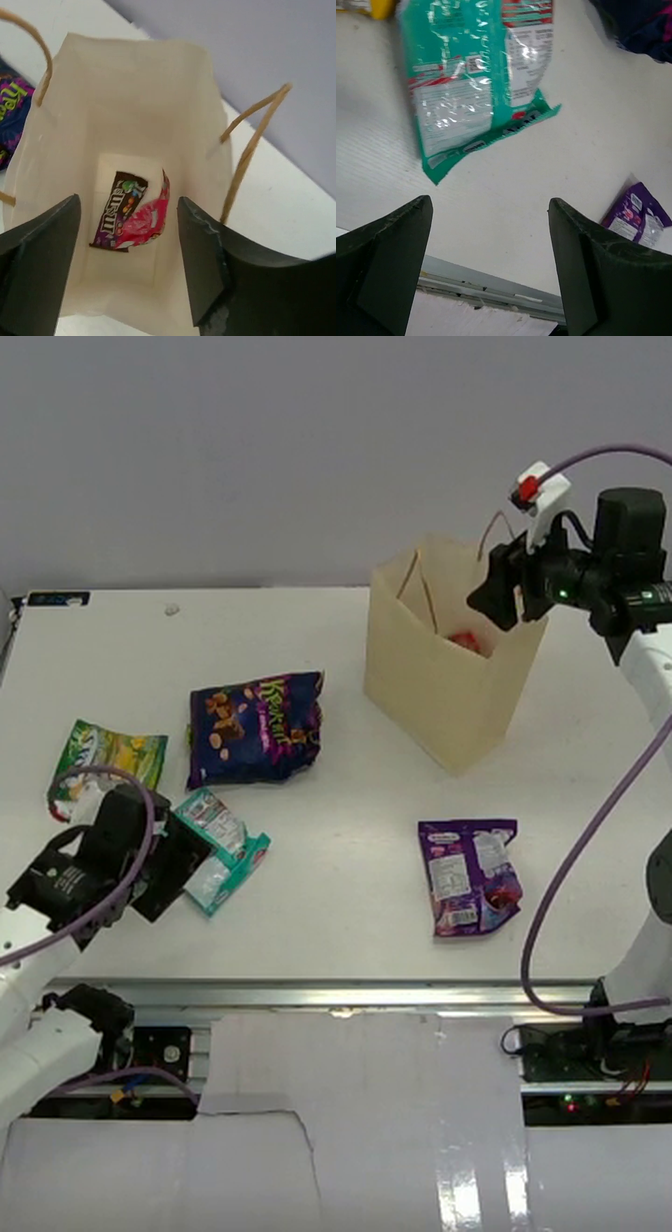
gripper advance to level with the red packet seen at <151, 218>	12.9 centimeters
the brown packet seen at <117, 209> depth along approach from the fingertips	14.1 centimeters
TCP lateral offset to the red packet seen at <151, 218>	right 2.2 centimeters
